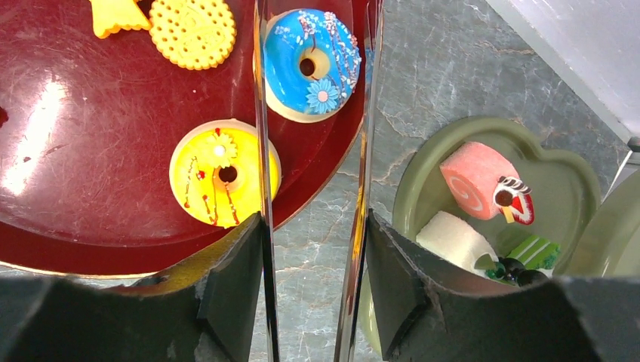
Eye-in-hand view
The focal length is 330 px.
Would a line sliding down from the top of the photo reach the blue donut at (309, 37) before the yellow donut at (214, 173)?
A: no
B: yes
B: yes
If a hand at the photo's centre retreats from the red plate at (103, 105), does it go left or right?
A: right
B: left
A: right
